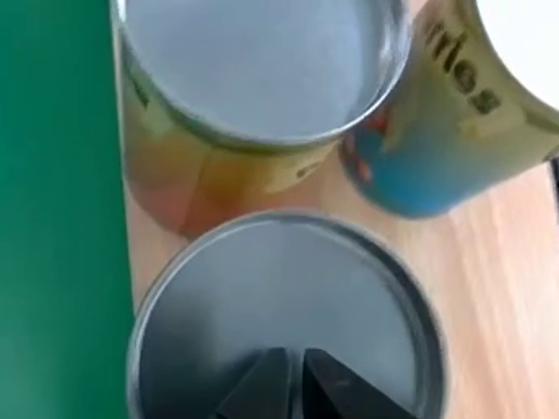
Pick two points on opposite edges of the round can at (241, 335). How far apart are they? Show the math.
Real span ≈ 6.3 cm
Edge pixels: (129, 353), (426, 306)
Span in the image = √((426 - 129)² + (353 - 306)²) = 301 px
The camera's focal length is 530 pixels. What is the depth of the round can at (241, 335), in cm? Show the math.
Distance = focal length × real span / span in the image = 530 × 6.3 / 301 = 11.1 cm
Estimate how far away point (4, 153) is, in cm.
24.4
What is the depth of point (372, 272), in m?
0.114
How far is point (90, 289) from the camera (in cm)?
24.4
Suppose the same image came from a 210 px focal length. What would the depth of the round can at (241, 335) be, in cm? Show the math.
Distance = focal length × real span / span in the image = 210 × 6.3 / 301 = 4.4 cm
